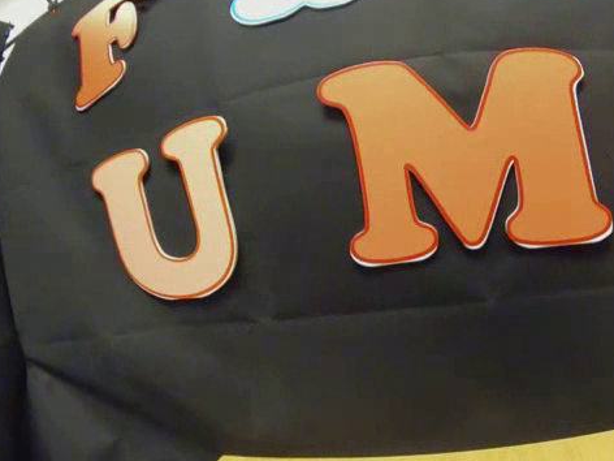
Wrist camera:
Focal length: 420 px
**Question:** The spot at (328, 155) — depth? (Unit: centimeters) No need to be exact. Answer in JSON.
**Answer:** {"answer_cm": 60}

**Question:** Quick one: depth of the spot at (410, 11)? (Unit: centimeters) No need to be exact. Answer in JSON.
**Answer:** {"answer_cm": 54}

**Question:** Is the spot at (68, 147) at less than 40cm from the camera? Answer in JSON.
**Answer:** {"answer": false}

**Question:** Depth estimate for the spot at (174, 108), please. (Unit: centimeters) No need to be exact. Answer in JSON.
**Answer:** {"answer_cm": 68}

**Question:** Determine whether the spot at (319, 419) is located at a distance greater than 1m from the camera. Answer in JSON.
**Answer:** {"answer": false}

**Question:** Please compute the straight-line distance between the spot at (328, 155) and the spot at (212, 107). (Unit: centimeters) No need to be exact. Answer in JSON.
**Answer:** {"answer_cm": 22}

